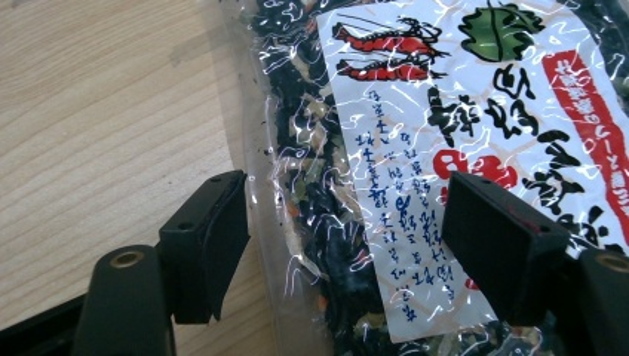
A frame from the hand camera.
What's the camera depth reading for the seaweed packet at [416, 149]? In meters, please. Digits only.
0.109
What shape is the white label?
Roughly rectangular
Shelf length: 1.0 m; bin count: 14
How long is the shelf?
The shelf is 1.0 m long.
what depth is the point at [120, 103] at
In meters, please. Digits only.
0.128
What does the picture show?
A black robotic gripper is over a clear plastic packet of dark food with a white Japanese label, lying on a light wooden surface.
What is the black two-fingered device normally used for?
Gripping and picking up objects
